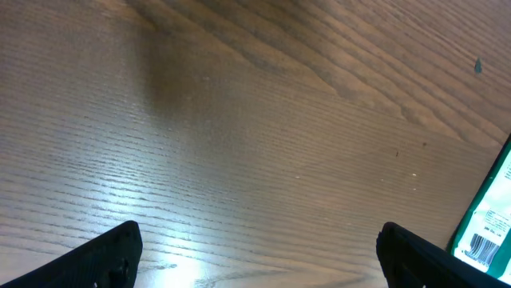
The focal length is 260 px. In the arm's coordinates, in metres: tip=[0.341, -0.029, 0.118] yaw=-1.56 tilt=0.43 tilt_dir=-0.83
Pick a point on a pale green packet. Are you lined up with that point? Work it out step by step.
Pale green packet: at (481, 243)
Going straight down, the gripper lands at: (206, 158)
Offset right in the picture: about 0.335 m
Offset up in the picture: about -0.126 m
Picture right, in the arm's axes = (cos(yaw), sin(yaw)) = (cos(-1.56), sin(-1.56)) = (0.011, -1.000)
Picture up, in the arm's axes = (-sin(yaw), cos(yaw)) = (1.000, 0.011)
Move = offset right * picture right + offset up * picture up = 0.335 * (0.011, -1.000) + (-0.126) * (1.000, 0.011) = (-0.122, -0.336) m
New position = tip + move = (0.341, -0.029) + (-0.122, -0.336) = (0.219, -0.365) m
Distance to move = sqrt((-0.122)^2 + (-0.336)^2) = 0.357 m
Lined up (within 0.02 m)? 0.357 >= 0.02, so no
